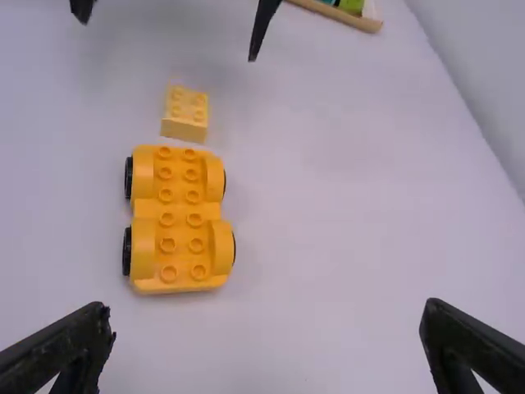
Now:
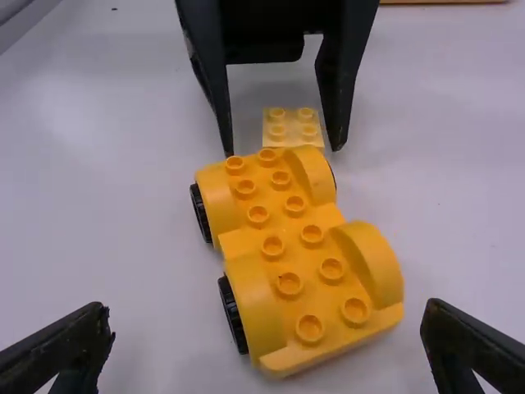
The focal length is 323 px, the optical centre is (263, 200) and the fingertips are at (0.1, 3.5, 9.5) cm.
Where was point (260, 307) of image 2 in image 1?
[145, 252]
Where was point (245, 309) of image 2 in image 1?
[135, 251]
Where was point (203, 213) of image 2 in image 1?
[130, 180]
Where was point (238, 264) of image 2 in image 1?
[141, 222]
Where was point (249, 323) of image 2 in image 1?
[135, 259]
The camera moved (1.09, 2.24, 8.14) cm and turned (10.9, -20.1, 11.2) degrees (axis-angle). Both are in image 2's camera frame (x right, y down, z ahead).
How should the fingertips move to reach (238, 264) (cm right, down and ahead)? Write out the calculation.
Match in image 1: (141, 222)
Lens distortion: small
With the camera's turn undone = (141, 222) rotated by (-10.9, 20.1, -11.2) degrees = (269, 294)
Parallax in x = 269 - 238 = 31 px
Pixels from centre = 269 - 263 = 6 px
Depth = (focal length * move right - pixels from centre * move ahead) / parallax = (323 * 1.09 - 6 * 8.14) / 31 = (352.07 - 48.84) / 31 = 303.23 / 31 = 9.8 cm
Right of the camera = (x - centre x) * depth / focal length = (238 - 263) * 9.8 / 323 = -0.8 cm
Down from the camera = (y - centre y) * depth / focal length = (264 - 200) * 9.8 / 323 = 1.9 cm
From the fingertips = (right, down, depth) - fingertips = (-0.8, 1.9, 9.8) - (0.1, 3.5, 9.5) = (-0.9, -1.6, 0.3) cm
Would closing now pinch that exact spot? maybe
